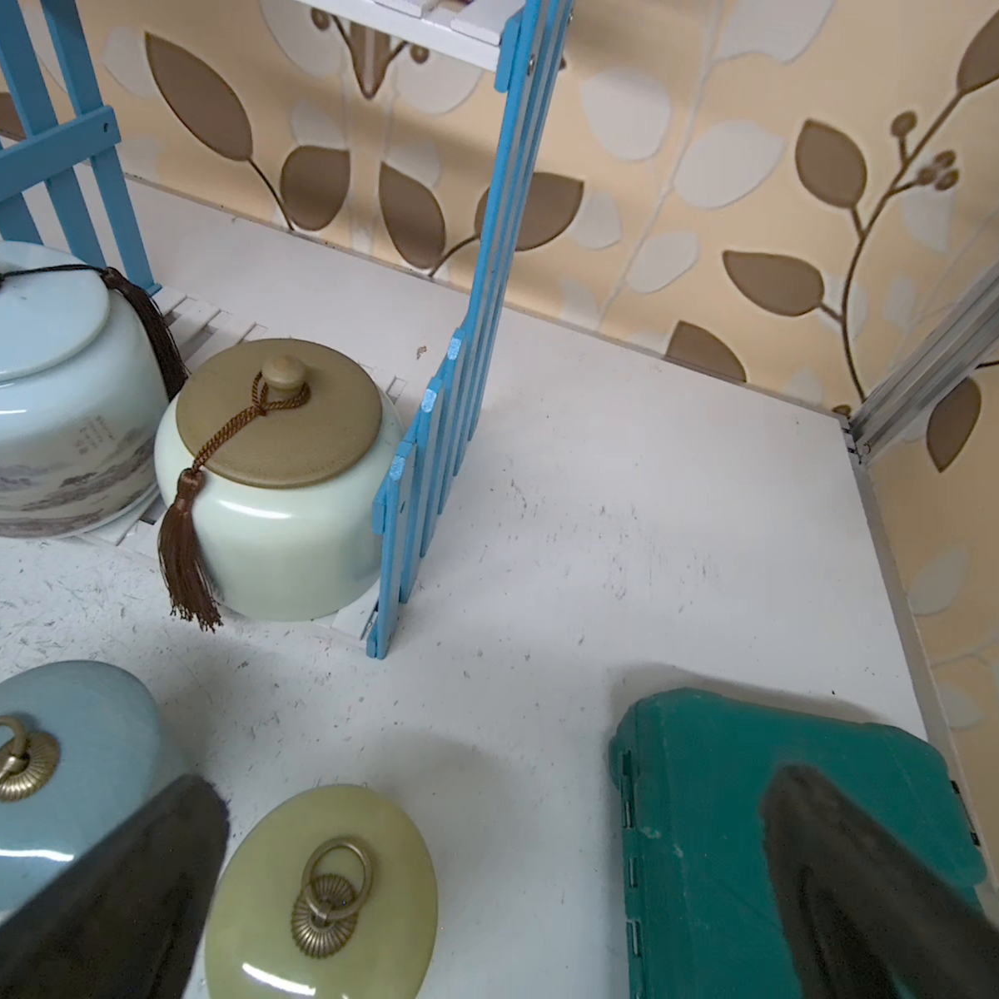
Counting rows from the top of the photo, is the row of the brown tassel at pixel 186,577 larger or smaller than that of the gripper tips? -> The row number is smaller for the brown tassel at pixel 186,577.
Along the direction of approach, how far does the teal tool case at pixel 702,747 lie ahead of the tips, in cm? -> Approx. 14.8 centimeters.
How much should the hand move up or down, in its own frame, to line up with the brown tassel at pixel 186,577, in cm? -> You'd move 7.2 centimeters down.
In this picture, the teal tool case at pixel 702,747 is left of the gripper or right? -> Pretty sure it's right.
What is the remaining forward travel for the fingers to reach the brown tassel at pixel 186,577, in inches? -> About 6.5 inches along the axis.
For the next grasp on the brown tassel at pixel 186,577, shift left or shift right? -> Left, judging by the image.
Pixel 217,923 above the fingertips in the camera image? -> No.
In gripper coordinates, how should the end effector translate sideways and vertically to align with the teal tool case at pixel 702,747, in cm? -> Shift 11.3 centimeters right and 16.0 centimeters down.
